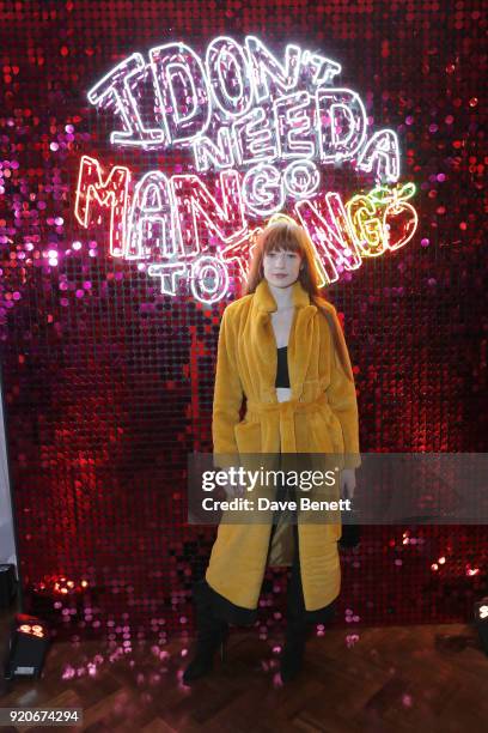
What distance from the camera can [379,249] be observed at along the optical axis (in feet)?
9.19

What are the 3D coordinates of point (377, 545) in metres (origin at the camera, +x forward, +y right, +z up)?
(3.04, 0.67, -0.90)

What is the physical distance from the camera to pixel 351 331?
287 cm

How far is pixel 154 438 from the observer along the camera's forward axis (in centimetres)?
293

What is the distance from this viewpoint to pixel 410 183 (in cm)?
278

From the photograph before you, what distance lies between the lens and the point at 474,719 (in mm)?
2436

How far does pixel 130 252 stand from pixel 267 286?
26.5 inches

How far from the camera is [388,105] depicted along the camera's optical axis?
2.73 meters

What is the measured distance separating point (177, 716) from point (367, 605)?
110cm

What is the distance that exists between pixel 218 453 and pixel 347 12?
2035 millimetres

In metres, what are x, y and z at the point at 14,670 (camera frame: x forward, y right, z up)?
(2.72, -1.03, -1.37)

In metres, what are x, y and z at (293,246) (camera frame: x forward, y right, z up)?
(2.51, 0.21, 0.50)

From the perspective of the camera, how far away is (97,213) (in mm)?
2738

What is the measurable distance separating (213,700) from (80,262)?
2019 mm

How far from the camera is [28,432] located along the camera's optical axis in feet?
9.54

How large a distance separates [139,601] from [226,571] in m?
0.69

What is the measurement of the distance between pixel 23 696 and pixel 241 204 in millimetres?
2369

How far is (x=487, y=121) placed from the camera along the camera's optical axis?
2.75 m
